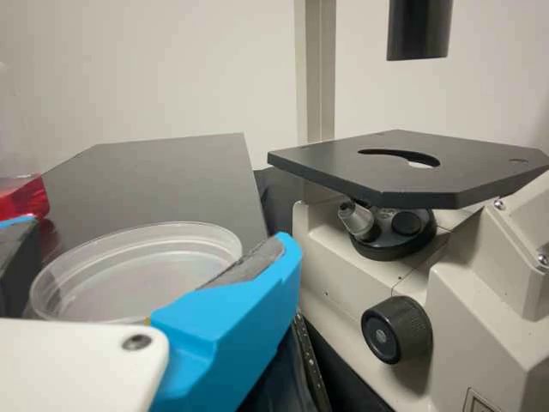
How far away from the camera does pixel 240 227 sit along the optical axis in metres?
0.260

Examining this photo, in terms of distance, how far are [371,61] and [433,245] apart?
68.0 cm

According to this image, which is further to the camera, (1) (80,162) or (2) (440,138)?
(1) (80,162)

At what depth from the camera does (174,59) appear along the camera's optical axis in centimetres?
90.4

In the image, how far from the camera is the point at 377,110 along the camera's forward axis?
3.008ft

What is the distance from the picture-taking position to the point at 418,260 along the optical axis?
0.314 meters

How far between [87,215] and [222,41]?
71.5 cm

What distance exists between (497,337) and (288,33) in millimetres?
842

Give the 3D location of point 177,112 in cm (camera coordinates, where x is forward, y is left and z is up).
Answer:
(94.9, 24.6, 23.4)

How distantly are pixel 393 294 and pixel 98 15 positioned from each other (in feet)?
2.959

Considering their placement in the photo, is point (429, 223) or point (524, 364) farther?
point (429, 223)

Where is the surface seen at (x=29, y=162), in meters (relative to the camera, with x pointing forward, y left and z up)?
(0.288, 0.187, 0.032)

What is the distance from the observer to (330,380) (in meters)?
0.317

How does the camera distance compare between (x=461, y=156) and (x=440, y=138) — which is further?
(x=440, y=138)

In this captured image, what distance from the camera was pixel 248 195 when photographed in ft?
1.075

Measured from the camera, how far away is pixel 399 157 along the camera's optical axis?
32.4cm

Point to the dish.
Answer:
(129, 265)

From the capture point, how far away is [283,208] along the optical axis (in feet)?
2.123
